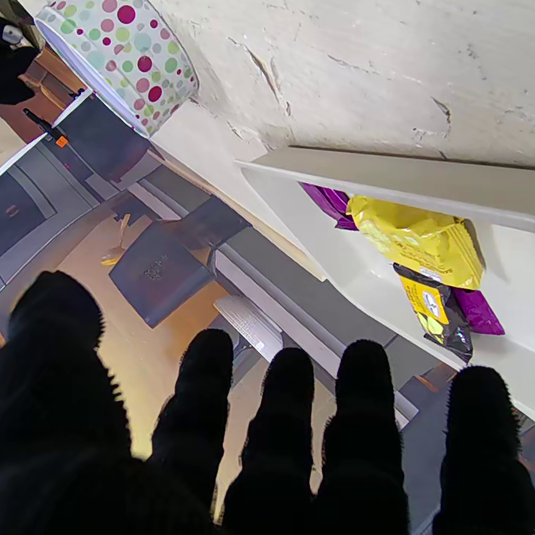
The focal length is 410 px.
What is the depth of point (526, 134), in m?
0.154
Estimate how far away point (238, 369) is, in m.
0.586
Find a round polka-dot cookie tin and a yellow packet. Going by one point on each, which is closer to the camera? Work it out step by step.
Round polka-dot cookie tin: pixel (111, 36), depth ≈ 31.7 cm
Yellow packet: pixel (421, 238), depth ≈ 22.2 cm
Compare the depths: 22.2 < 31.7
Closer to the camera: yellow packet
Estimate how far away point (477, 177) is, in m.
0.167
